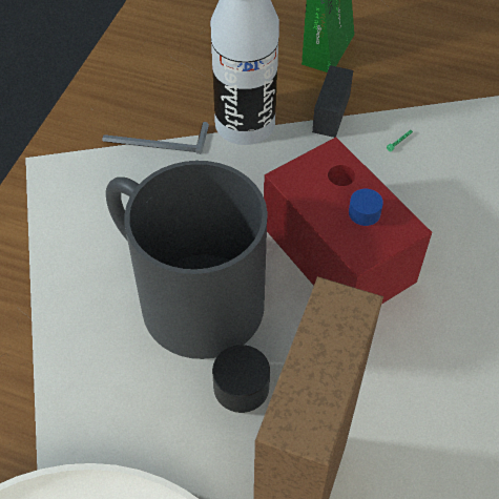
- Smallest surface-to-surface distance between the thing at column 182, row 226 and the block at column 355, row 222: 2.9 centimetres
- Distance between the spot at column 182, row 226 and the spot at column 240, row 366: 10.3 centimetres
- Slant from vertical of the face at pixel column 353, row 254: 90°
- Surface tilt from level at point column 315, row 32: 90°
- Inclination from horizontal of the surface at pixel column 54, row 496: 37°
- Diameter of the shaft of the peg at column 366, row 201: 2.0 centimetres
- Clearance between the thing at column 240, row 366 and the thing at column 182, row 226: 0.8 centimetres
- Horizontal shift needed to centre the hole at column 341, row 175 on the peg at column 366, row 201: 3.4 centimetres
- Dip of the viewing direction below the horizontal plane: 55°
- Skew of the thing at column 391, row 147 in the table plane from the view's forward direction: 46°
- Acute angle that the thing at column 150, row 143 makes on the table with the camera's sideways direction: 8°
